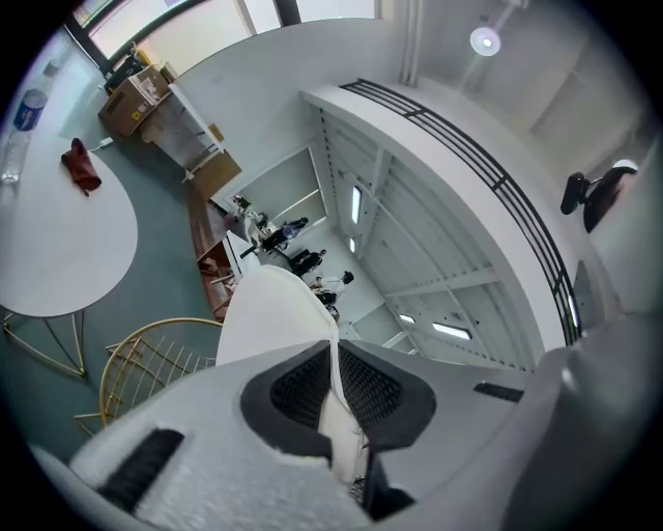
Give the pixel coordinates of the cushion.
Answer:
(271, 315)

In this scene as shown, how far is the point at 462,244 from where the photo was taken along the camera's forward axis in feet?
5.164

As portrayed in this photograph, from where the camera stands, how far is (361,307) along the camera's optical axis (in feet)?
15.520

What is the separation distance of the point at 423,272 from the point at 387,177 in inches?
75.49

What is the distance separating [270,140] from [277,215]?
7.867ft

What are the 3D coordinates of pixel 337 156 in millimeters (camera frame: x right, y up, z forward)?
(121, 2445, 3095)

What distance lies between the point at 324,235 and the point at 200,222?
388.5 cm

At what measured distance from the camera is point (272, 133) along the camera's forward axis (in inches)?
91.30

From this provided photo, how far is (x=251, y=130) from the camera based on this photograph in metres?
2.024

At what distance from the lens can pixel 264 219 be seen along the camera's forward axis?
13.911ft

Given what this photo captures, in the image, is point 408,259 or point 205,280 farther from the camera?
point 408,259

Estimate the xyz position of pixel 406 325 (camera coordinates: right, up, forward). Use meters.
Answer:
(2.375, -1.921, 4.505)

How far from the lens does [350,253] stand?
200.35 inches

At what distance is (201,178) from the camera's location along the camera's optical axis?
2.125m

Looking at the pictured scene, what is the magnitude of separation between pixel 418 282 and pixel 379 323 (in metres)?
1.990

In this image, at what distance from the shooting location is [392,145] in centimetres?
136.0

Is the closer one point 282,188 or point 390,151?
point 390,151

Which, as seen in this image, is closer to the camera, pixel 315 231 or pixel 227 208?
pixel 227 208
